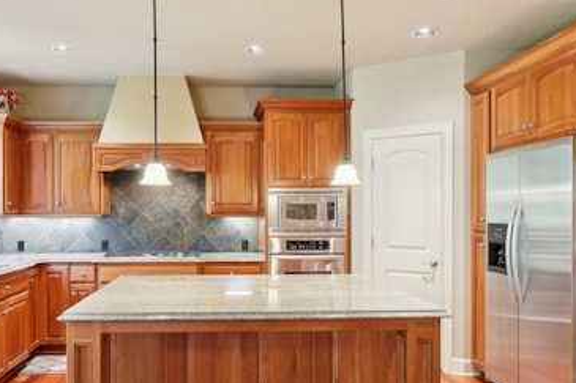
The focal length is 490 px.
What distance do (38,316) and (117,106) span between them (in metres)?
2.19

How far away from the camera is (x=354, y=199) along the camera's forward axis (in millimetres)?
4711

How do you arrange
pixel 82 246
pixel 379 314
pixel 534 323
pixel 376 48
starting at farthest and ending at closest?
pixel 82 246, pixel 376 48, pixel 534 323, pixel 379 314

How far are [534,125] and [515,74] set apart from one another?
435 millimetres

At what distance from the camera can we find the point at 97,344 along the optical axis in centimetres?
202

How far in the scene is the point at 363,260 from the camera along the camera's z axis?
181 inches

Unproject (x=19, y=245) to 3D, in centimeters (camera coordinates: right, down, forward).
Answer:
(-285, 57, 491)

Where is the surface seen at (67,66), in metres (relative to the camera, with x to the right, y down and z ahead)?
(-2.08, -1.17, 4.51)

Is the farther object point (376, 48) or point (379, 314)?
point (376, 48)

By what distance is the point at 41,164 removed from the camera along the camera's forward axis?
4824 mm

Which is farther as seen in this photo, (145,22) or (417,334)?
(145,22)

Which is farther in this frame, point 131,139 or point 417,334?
point 131,139

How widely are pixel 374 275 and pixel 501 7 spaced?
7.62 ft

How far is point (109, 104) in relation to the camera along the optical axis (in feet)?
16.8

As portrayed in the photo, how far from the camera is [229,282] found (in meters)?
2.90

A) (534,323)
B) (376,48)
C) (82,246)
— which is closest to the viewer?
(534,323)

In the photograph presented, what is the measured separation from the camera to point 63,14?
332 cm

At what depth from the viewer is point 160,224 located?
5210 mm

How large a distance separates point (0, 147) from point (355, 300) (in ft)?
12.3

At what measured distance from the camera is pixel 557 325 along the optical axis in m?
3.13

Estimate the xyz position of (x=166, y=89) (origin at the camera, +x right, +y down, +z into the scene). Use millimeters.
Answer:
(-1238, -1029, 4938)

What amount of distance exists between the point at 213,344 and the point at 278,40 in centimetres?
251

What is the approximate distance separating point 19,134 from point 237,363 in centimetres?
361
